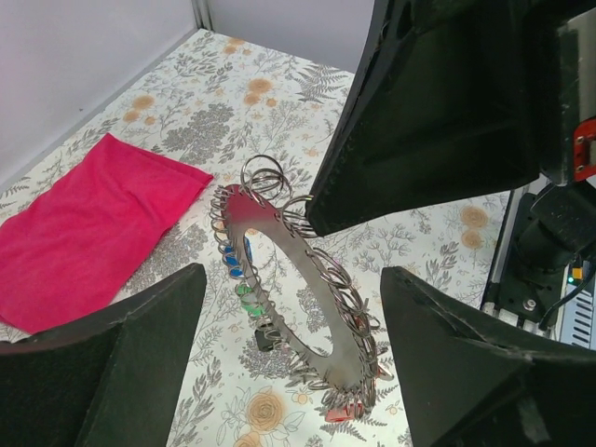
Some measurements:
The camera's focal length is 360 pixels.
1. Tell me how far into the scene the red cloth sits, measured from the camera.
0.476 m
